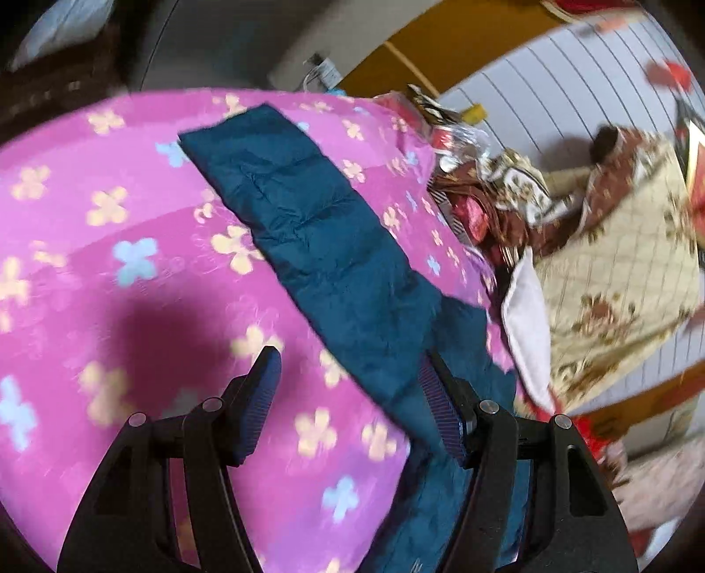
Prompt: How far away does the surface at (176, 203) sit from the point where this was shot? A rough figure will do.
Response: 18 centimeters

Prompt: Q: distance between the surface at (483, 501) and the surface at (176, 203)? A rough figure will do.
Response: 25 centimeters

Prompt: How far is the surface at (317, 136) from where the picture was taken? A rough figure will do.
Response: 33 centimeters

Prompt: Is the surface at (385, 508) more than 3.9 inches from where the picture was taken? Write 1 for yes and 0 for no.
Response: 1

